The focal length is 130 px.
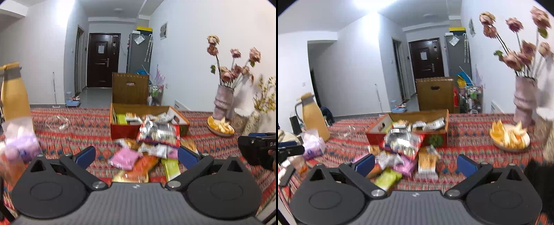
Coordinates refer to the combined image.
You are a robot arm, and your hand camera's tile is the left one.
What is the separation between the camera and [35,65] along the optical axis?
6.517 feet

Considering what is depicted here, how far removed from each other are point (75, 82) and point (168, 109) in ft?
10.803

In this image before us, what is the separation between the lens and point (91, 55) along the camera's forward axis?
3.992m

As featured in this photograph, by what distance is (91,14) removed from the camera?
9.554 ft

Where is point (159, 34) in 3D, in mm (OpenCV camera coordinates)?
(436, -1617, 2225)

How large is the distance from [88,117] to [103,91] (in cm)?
356.1

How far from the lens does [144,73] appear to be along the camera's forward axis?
2.596 metres

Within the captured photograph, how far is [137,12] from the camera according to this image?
285.6 cm

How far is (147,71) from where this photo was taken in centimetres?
295.9

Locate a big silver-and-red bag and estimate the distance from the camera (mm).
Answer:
[159,133], 423 mm

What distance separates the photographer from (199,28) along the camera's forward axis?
1021 millimetres

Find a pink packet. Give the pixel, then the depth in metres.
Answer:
[124,159], 0.343 metres

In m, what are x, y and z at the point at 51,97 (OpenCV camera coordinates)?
(-1.866, -0.381, 2.361)

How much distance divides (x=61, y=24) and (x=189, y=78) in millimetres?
2612

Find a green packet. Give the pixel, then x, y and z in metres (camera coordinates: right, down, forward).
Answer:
(171,166), at (0.095, 0.142, 0.333)

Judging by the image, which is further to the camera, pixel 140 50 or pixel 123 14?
pixel 123 14

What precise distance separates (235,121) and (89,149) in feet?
2.640

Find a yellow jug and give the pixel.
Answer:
[14, 93]

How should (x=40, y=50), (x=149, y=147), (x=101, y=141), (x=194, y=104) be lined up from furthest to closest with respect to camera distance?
1. (x=40, y=50)
2. (x=194, y=104)
3. (x=101, y=141)
4. (x=149, y=147)

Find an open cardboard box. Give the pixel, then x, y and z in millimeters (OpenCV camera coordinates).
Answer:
(124,131), at (-45, 57, 451)

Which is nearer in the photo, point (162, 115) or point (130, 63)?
point (162, 115)

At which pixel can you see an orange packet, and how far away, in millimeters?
(138, 171), 313 millimeters

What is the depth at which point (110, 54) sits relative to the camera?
4117 millimetres
